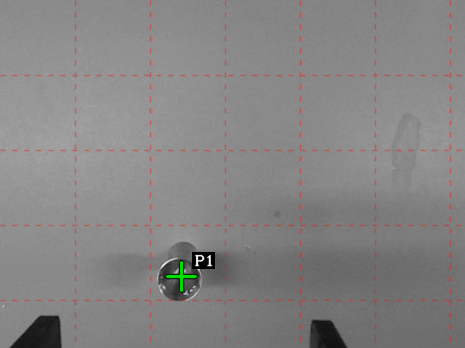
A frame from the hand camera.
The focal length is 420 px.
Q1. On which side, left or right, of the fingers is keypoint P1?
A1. left

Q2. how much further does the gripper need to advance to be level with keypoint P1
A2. ~0.301 m

